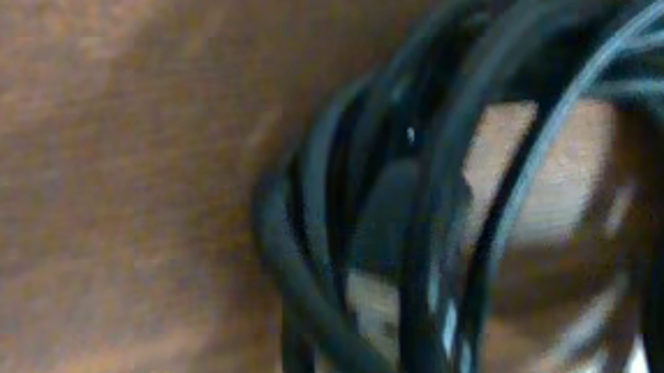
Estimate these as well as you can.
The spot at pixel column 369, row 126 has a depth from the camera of 4.9 inches.
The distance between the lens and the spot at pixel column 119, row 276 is 5.5 inches.
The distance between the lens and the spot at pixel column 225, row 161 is 5.6 inches.
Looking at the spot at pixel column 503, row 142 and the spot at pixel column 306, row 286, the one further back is the spot at pixel column 503, row 142.
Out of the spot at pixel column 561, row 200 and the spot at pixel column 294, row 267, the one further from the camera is the spot at pixel column 561, row 200.
